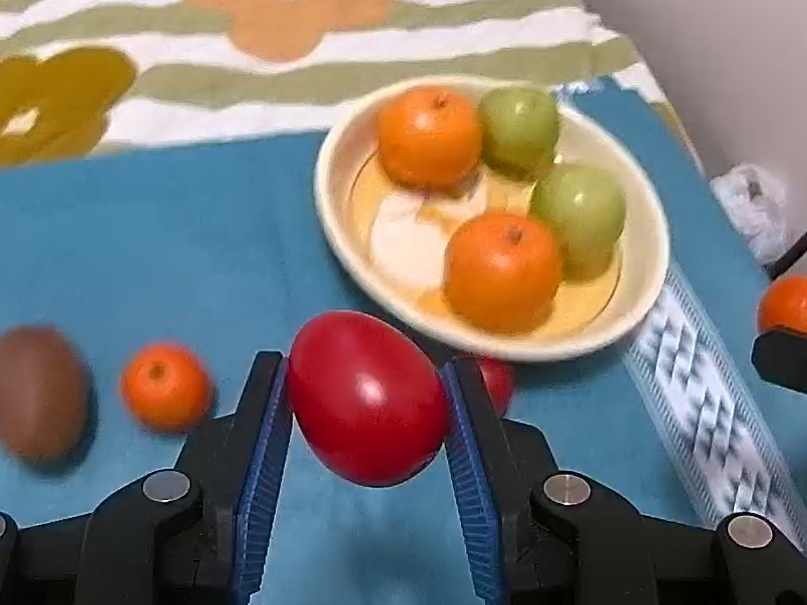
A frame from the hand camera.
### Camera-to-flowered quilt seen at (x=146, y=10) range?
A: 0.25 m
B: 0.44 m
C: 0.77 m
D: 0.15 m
C

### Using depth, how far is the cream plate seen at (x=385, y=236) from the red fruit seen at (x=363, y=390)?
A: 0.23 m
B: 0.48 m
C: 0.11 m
A

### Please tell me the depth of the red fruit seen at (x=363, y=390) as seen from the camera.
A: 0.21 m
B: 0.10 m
B

